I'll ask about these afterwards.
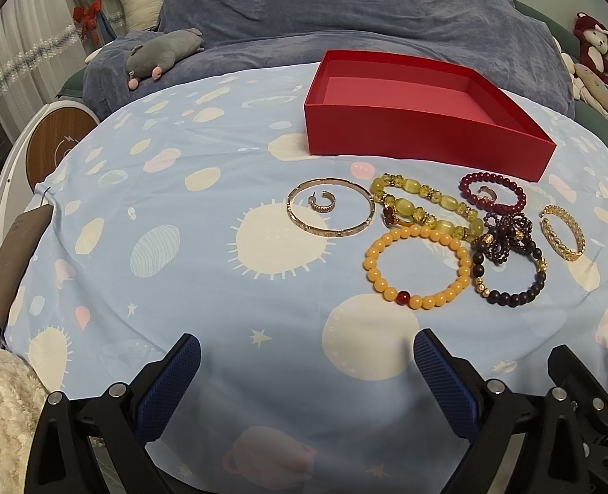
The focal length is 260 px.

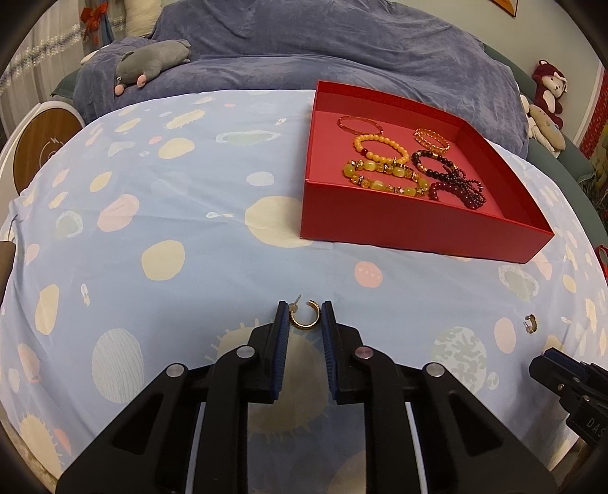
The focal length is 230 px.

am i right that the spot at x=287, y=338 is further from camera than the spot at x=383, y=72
no

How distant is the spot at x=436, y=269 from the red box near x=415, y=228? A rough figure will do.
Estimated: 40 mm.

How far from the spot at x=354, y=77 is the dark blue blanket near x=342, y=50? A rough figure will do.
Estimated: 366 mm.

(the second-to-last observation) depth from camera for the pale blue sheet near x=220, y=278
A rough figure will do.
The camera is 155 mm from the pale blue sheet near x=220, y=278.

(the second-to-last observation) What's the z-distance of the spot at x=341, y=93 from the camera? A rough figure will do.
306 mm from the camera.

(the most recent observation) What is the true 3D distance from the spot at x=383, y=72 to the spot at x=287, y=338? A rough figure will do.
Roughly 1044 mm.

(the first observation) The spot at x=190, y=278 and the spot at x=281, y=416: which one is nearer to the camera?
the spot at x=281, y=416

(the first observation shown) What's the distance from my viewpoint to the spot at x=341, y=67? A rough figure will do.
Estimated at 338 mm.

